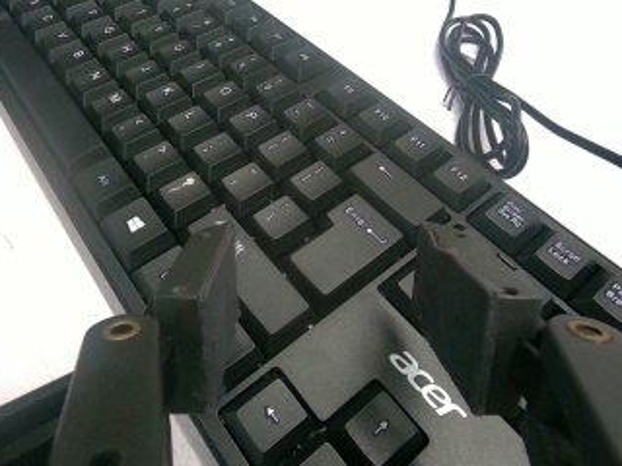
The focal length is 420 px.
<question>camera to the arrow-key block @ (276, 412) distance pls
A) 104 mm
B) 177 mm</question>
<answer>A</answer>
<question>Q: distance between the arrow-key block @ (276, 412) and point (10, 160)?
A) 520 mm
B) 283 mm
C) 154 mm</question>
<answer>C</answer>
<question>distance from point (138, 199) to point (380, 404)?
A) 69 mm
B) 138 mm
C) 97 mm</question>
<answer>C</answer>
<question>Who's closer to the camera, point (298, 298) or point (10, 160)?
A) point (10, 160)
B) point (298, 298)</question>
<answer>B</answer>
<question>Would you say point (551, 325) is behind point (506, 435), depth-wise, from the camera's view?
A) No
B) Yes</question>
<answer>A</answer>
